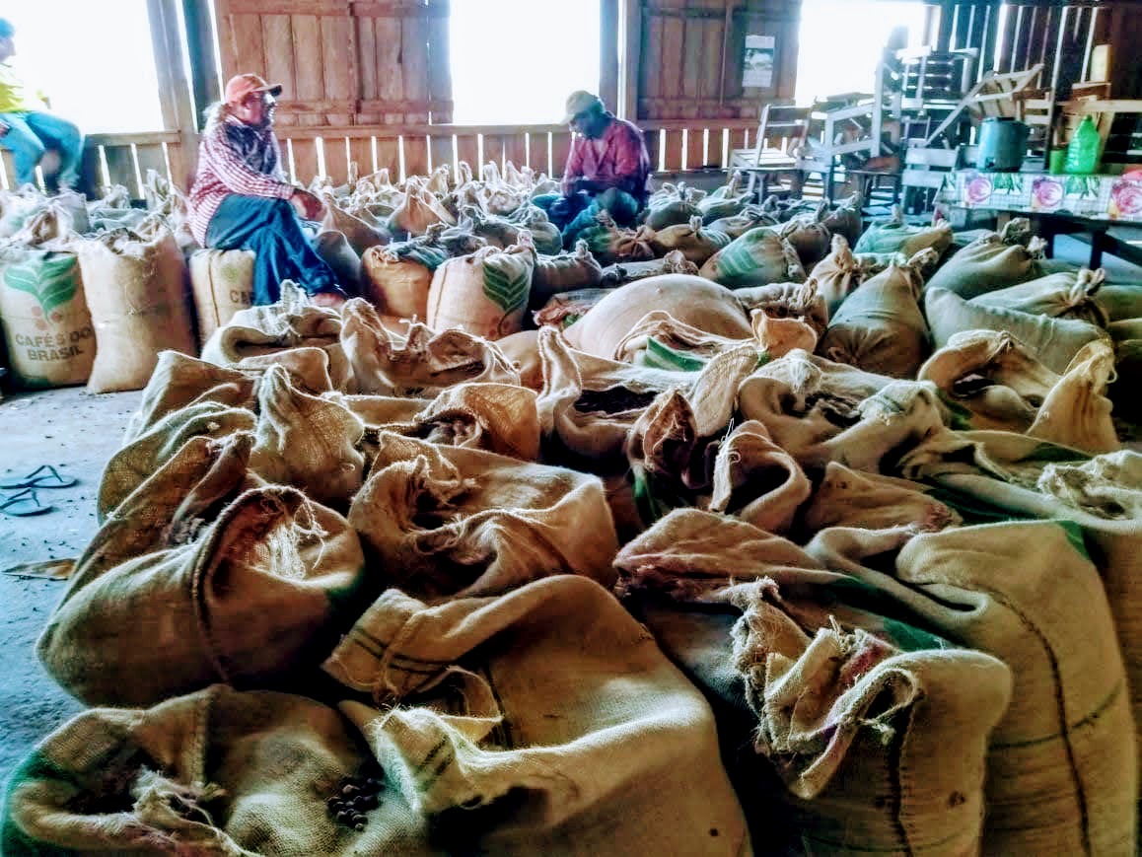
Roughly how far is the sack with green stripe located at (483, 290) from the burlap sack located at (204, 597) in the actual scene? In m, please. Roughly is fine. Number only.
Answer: 2.3
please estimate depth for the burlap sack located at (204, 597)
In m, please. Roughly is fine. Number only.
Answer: 2.5
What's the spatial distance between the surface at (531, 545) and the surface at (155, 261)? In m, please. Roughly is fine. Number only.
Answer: 3.3
